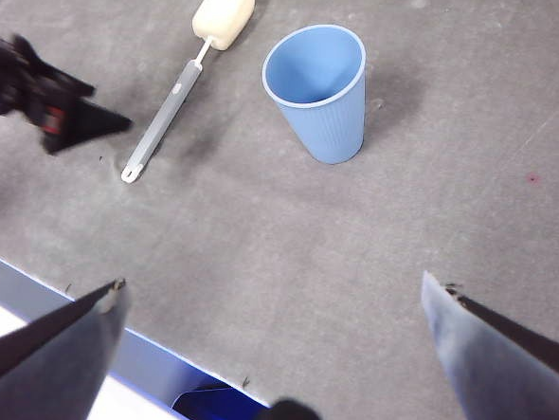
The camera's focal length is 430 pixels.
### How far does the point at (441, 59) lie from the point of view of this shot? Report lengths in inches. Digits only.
17.0

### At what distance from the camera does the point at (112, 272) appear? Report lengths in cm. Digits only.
43.5

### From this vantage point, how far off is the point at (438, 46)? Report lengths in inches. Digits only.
17.3

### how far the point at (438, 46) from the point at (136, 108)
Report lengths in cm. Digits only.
35.2

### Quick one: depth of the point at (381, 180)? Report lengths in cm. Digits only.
39.4

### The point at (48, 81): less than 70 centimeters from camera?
Yes.

